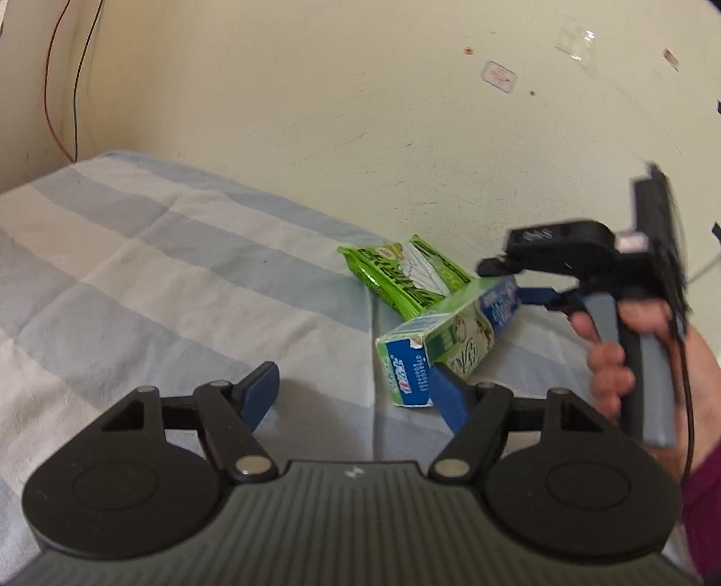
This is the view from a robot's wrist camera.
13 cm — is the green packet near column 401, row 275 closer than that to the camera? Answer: no
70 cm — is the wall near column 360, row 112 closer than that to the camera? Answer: yes
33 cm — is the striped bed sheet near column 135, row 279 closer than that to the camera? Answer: yes
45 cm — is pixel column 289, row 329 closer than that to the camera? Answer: yes
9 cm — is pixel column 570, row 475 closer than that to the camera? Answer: yes
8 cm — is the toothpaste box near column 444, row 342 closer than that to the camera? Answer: no
